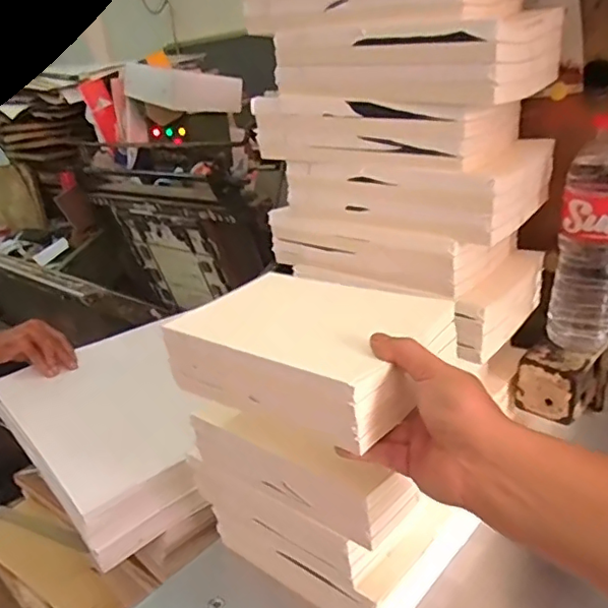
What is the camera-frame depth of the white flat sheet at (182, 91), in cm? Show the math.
Edges: (123, 83), (241, 98)
Physical size across the view: about 34.1 cm
Size in pixels = sqrt((241 - 123)^2 + (98 - 83)^2) = 119 px
Focal length: about 580 px
Depth = focal length * physical size / size in pixels = 580 * 34.1 / 119 = 166.2 cm
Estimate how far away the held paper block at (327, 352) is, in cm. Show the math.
Edges: (180, 317), (454, 359)
Physical size across the view: about 24.7 cm
Size in pixels = sqrt((454 - 180)^2 + (359 - 317)^2) = 277 px
Depth = focal length * physical size / size in pixels = 580 * 24.7 / 277 = 51.7 cm
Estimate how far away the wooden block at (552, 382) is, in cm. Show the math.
Edges: (513, 377), (585, 405)
Physical size across the view: about 8.0 cm
Size in pixels = sqrt((585 - 513)^2 + (405 - 377)^2) = 77 px
Depth = focal length * physical size / size in pixels = 580 * 8.0 / 77 = 60.3 cm
